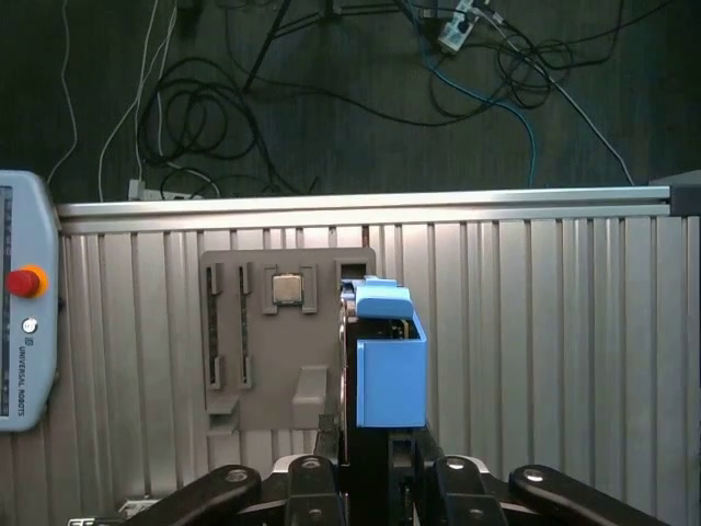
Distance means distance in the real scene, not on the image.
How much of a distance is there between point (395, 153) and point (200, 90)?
64.0 cm

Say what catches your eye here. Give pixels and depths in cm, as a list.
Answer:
- square chip [287, 287]: 50.5 cm
- counter [548, 330]: 53.6 cm
- disk [389, 378]: 12.3 cm
- teach pendant [22, 330]: 48.3 cm
- tray [264, 363]: 52.1 cm

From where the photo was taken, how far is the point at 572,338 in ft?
1.762

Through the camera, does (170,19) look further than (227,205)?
Yes

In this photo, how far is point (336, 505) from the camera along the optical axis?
9.1 cm

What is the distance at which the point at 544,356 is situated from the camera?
1.762ft

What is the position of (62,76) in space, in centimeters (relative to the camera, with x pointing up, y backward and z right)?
(60.4, -134.3, -90.2)

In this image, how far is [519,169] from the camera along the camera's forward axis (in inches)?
54.21

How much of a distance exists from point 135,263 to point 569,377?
55.3cm

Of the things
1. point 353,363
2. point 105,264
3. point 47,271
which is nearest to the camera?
point 353,363

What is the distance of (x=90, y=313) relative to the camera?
0.520 metres

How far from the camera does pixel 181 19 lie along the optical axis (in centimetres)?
133.4

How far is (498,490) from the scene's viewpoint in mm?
110

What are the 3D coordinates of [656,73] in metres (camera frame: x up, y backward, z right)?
(0.625, -1.374, 0.982)

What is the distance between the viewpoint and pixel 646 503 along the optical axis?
1.798ft

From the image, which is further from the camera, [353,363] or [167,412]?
[167,412]

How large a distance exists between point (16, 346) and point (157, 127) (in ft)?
3.405

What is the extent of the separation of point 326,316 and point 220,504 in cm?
42.3
